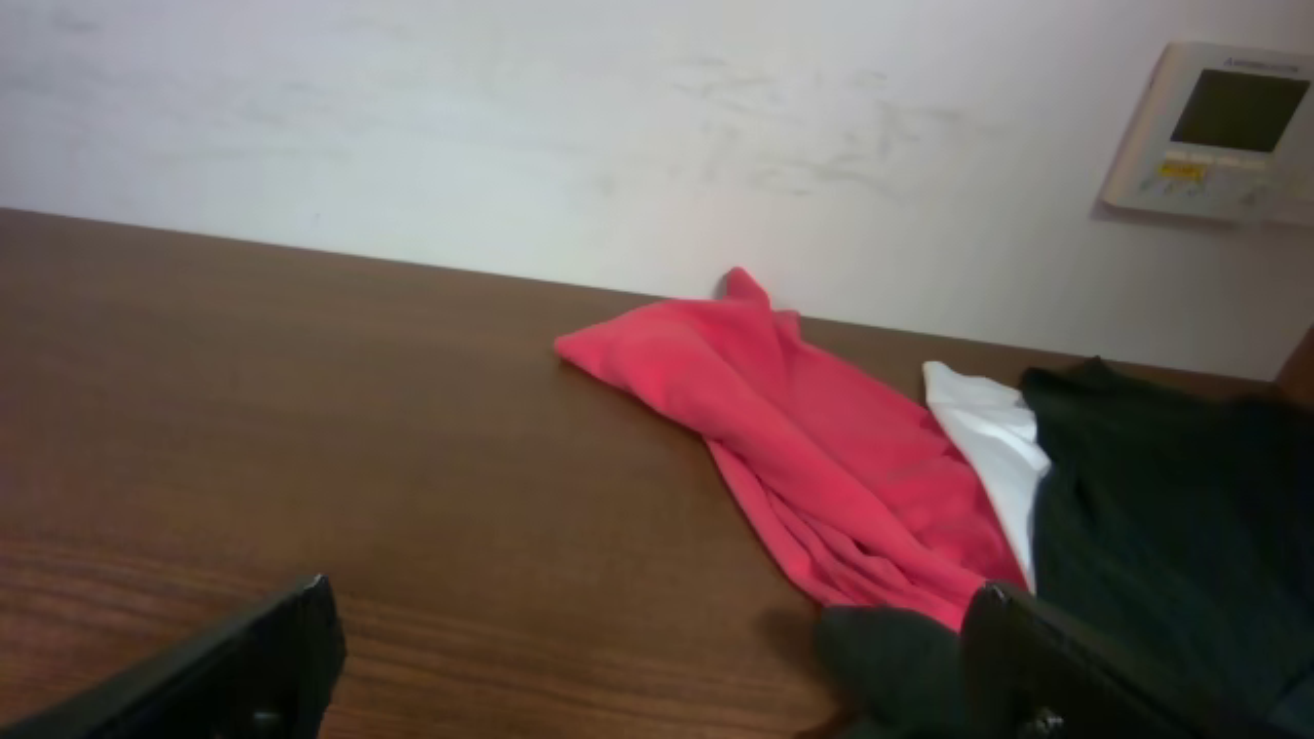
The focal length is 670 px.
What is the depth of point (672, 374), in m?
0.46
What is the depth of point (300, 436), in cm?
39.7
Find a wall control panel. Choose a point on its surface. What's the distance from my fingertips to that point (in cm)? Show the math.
Where the fingertips would meet: at (649, 611), depth ≈ 9.5 cm
Wall control panel: at (1216, 126), depth ≈ 52.7 cm
Ahead = object depth - fingertip depth = 52.7 - 9.5 = 43.2 cm
Right of the fingertips ≈ 45.2 cm
Down from the fingertips ≈ -22.7 cm
Distance = √(ahead² + right² + down²) = √(43.2² + 45.2² + (-22.7)²) = 66.5 cm
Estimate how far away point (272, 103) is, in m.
0.58
